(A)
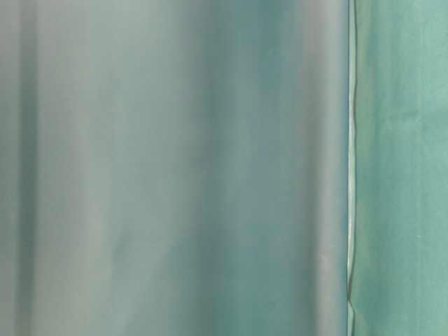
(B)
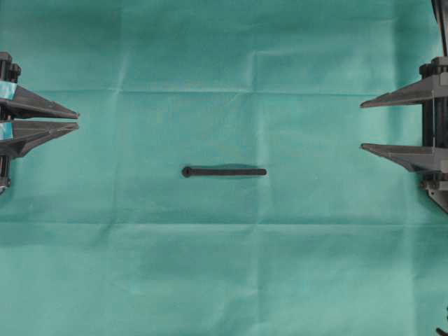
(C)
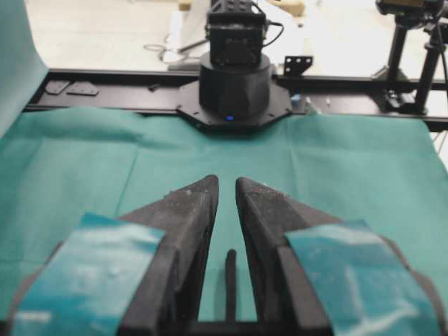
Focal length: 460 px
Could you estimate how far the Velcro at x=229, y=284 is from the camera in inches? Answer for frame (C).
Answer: Approx. 19.7 inches
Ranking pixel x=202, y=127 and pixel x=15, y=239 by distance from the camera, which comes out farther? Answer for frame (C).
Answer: Pixel x=202, y=127
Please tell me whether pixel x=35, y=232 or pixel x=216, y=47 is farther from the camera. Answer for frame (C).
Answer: Pixel x=216, y=47
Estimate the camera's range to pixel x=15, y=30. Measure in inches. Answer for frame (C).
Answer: Approx. 31.9 inches
